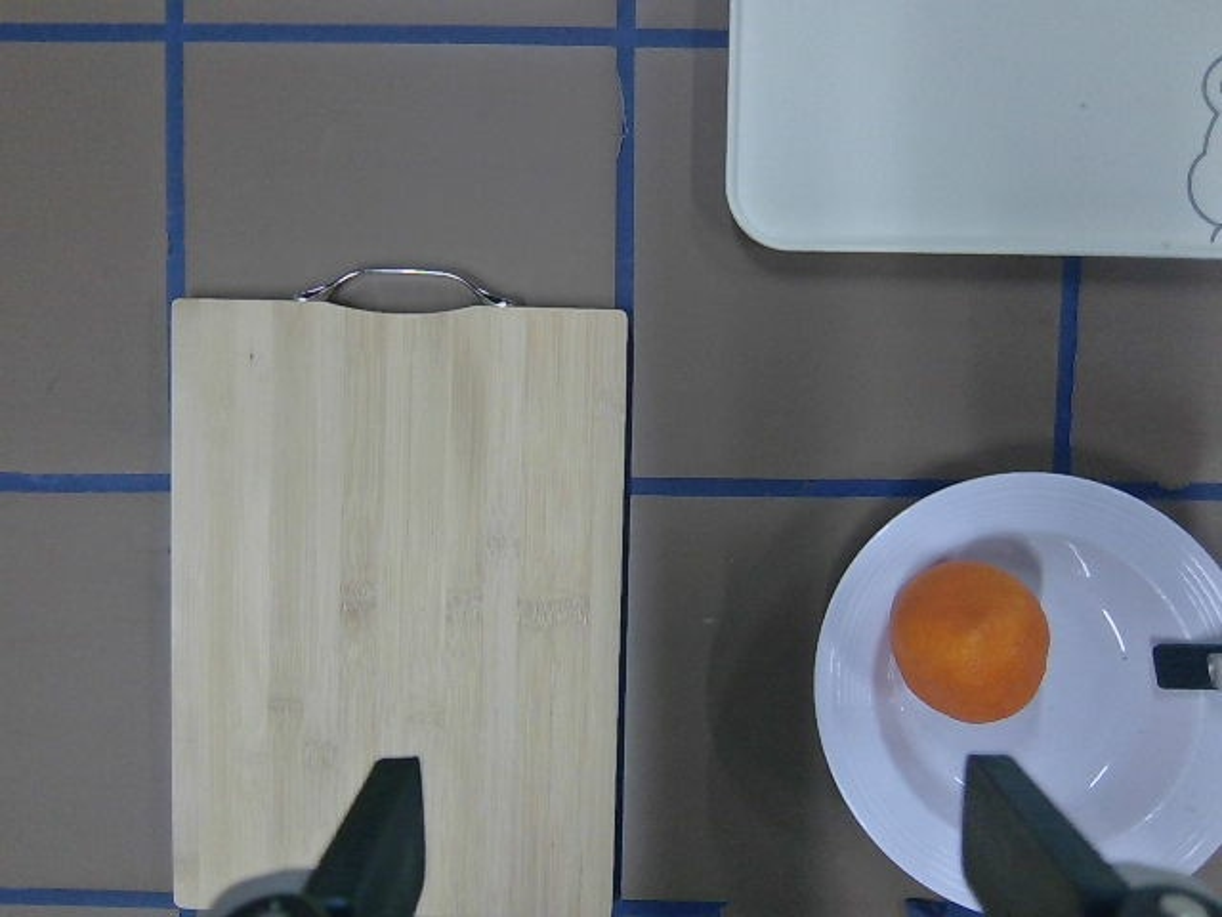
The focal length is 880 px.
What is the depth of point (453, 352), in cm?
46.7
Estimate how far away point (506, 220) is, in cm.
47.4
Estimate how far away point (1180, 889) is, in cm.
10.4
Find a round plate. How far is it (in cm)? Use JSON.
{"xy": [1121, 749], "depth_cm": 48.6}
